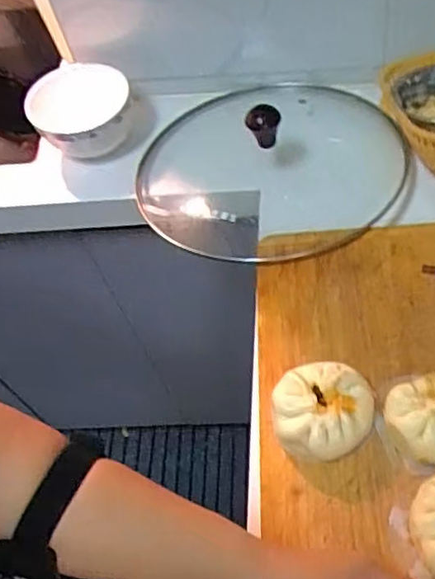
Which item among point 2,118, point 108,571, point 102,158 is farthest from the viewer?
point 2,118

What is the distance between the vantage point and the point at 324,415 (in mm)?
485

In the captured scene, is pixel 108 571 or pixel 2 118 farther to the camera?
pixel 2 118

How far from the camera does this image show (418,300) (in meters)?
0.587

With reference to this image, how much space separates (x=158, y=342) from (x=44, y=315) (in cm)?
18.2

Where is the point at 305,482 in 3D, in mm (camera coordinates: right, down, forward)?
(75, 168, 488)

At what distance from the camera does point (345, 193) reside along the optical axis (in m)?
0.807

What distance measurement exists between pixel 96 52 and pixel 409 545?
2.398 feet

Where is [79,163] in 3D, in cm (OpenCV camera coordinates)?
(-17.1, -15.2, 84.3)

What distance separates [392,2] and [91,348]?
0.689m

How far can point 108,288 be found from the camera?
963 millimetres

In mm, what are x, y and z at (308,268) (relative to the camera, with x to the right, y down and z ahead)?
(97, -19, 633)

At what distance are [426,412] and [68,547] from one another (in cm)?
29.0

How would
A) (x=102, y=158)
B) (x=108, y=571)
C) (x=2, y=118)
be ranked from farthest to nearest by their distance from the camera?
(x=2, y=118) → (x=102, y=158) → (x=108, y=571)

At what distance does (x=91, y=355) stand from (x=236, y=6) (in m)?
0.579

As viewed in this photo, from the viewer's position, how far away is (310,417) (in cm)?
48.7

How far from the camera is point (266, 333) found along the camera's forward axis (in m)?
0.598

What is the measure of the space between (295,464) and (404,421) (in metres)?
0.104

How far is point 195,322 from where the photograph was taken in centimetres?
97.5

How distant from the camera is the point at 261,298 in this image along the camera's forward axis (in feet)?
2.057

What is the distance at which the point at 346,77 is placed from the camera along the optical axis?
838 mm

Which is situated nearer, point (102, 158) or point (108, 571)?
point (108, 571)
